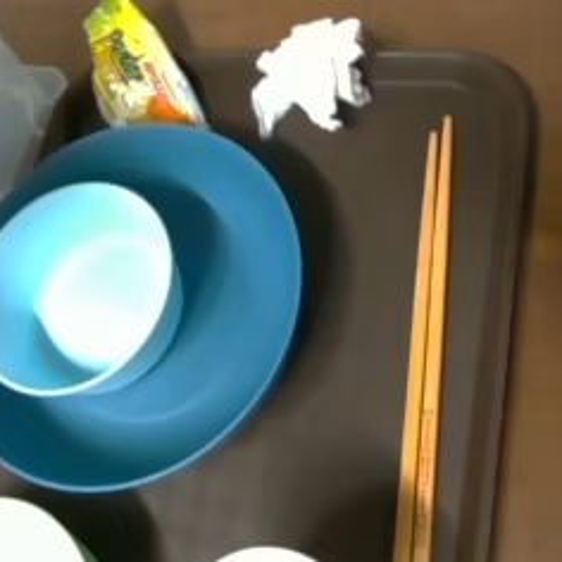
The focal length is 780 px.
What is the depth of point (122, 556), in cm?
38.9
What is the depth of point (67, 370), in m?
0.436
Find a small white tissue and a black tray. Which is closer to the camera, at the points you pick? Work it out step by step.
Small white tissue: at (313, 79), depth ≈ 44.7 cm
Black tray: at (291, 489), depth ≈ 37.9 cm
Compare the depths: 37.9 < 44.7
Answer: black tray
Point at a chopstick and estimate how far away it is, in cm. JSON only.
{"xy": [429, 191], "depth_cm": 42.4}
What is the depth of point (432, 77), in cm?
45.7
